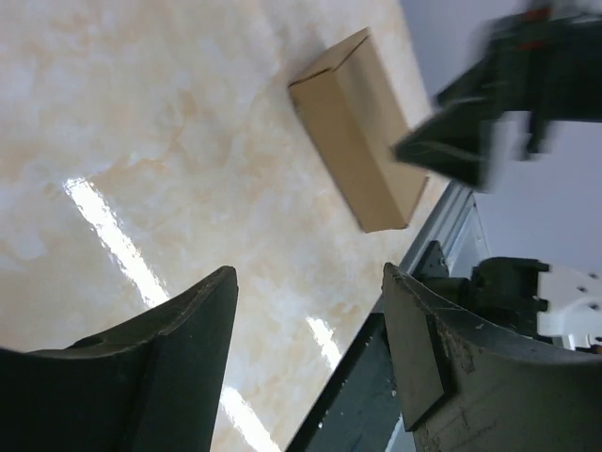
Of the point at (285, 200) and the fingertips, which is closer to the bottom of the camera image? The fingertips are nearer the bottom of the camera image than the point at (285, 200).
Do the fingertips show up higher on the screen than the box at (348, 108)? No.
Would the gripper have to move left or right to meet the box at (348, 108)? That's right.
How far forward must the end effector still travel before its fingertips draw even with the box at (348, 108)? Close to 21.1 cm.
